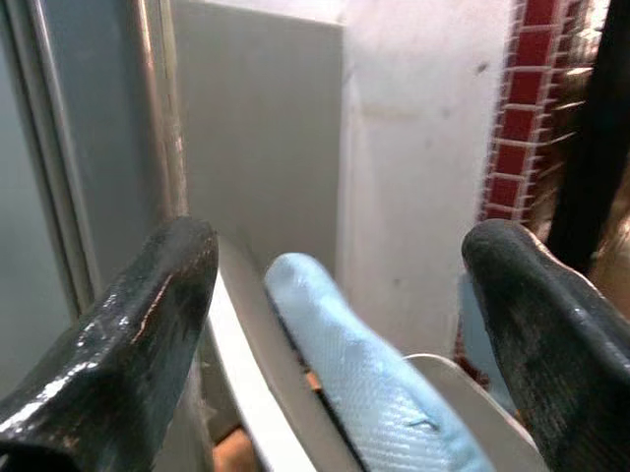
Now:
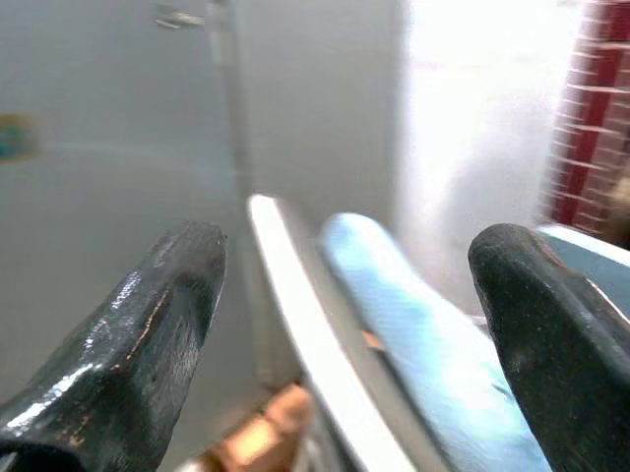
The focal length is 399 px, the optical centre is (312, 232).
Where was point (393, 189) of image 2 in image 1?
[338, 230]
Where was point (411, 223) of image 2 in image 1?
[356, 264]
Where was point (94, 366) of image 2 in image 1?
on the gripper
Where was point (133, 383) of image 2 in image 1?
on the gripper
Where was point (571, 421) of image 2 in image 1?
on the gripper
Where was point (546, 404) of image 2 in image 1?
on the gripper
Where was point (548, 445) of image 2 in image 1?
on the gripper
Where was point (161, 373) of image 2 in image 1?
on the gripper
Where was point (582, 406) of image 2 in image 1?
on the gripper
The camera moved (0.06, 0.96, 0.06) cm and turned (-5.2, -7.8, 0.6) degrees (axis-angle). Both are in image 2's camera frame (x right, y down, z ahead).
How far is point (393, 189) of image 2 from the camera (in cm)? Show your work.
Match in image 1: (338, 230)
Lens distortion: small
Without the rotation = (338, 230) rotated by (5.2, 7.8, -0.6) degrees = (393, 193)
Disparity in y = 193 - 189 = 4 px, too small to triangulate
Depth ≈ 89.8 cm
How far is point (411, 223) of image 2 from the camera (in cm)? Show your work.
Match in image 1: (356, 264)
Lens distortion: small
Without the rotation = (356, 264) rotated by (5.2, 7.8, -0.6) degrees = (412, 227)
Disparity in y = 227 - 223 = 4 px, too small to triangulate
Depth ≈ 90.9 cm
